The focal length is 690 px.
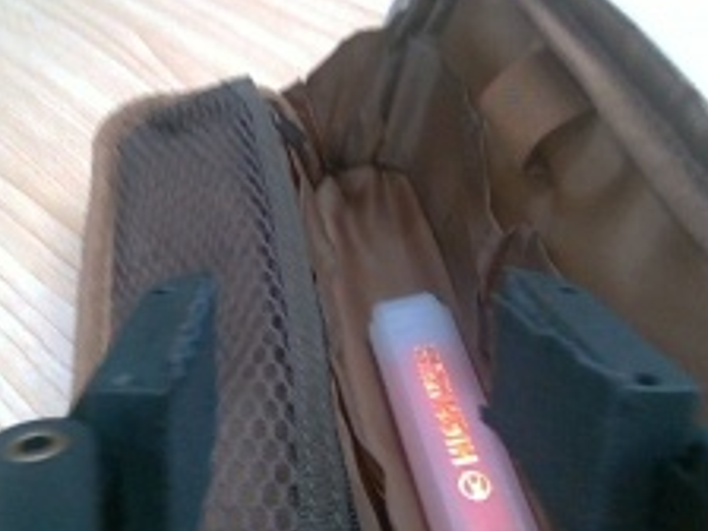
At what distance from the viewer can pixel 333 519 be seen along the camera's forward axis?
11.7 cm

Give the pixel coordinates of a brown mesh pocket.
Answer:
(241,346)

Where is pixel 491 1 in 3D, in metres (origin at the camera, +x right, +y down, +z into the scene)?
(0.035, -0.068, 0.182)

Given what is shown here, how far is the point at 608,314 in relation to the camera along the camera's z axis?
9.1cm

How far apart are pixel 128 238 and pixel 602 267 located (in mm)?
115

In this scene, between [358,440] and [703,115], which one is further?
[358,440]

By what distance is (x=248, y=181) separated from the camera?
7.02 inches

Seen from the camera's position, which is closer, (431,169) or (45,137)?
(431,169)

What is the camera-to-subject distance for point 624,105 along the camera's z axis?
135 millimetres

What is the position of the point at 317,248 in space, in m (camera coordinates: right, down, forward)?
(-0.013, -0.006, 0.235)

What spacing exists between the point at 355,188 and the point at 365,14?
6.09 inches

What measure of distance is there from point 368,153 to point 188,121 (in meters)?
0.072

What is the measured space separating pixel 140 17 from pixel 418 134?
0.657 feet

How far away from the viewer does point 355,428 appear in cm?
19.0

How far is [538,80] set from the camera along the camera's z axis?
157 mm

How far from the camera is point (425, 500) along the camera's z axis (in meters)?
0.173

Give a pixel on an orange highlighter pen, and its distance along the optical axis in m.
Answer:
(459,488), 0.170 m

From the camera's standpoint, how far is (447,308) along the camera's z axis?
214 millimetres

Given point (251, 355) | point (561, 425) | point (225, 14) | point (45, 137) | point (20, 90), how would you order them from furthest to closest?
point (225, 14) → point (20, 90) → point (45, 137) → point (251, 355) → point (561, 425)
